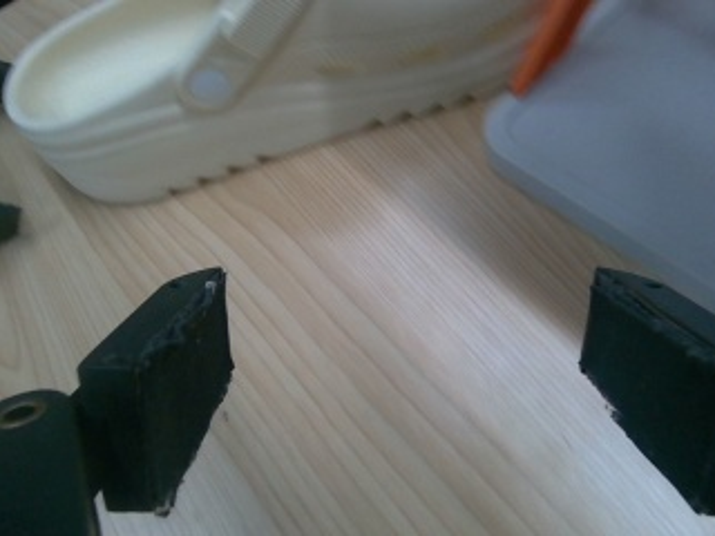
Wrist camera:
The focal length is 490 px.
Q: From this vantage point, how far off is point 535,90?
A: Maybe 8.7 inches.
Q: Can you tell me which is farther away, point 224,472 or point 94,331?
A: It's point 94,331.
Q: Point 590,465 — depth?
A: It's about 6.4 inches away.
